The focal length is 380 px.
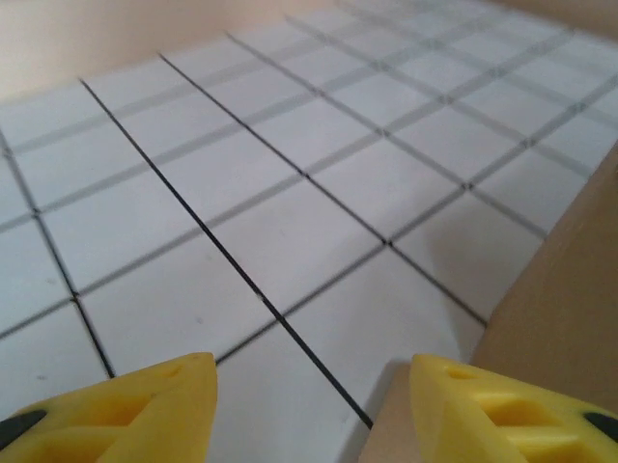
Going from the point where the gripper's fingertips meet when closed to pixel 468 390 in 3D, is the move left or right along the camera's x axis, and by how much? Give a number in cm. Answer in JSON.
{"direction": "right", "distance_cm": 2.9}

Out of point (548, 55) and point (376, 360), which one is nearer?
point (376, 360)

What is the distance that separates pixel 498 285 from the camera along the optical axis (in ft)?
0.863

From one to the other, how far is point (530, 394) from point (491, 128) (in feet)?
1.224

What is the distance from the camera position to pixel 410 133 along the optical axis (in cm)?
37.9

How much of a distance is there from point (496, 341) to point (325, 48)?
43.6 cm

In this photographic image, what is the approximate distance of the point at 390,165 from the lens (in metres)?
0.347

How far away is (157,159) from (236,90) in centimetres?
13.7

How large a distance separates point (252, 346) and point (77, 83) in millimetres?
401

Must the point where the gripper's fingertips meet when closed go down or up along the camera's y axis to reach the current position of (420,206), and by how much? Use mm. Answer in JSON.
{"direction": "up", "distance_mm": 56}

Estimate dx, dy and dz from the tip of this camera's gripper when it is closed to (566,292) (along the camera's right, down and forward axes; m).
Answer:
(0.094, -0.012, 0.046)

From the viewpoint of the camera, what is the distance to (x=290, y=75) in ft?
1.497

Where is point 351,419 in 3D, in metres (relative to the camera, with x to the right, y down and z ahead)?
(0.024, 0.101, 0.207)

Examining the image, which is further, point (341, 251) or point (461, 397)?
point (341, 251)

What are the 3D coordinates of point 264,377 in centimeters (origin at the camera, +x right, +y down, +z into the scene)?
(-2.5, 8.4, 22.2)

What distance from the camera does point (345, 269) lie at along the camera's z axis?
0.894ft

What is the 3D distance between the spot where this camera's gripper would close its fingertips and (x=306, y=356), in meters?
0.143

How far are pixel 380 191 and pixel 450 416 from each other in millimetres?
266

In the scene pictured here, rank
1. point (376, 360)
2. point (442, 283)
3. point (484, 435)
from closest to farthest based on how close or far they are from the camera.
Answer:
point (484, 435)
point (376, 360)
point (442, 283)

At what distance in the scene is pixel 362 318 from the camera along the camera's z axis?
247 mm

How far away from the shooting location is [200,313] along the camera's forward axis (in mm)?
250

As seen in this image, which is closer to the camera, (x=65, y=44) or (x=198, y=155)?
(x=198, y=155)

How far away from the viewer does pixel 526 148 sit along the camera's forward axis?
1.197 ft

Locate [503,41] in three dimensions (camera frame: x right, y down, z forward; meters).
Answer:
(0.270, -0.264, 0.520)

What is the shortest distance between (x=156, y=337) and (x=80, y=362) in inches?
1.79

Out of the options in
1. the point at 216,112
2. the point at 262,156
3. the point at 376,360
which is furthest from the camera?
the point at 216,112

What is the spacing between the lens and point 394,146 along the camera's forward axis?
36.6 cm
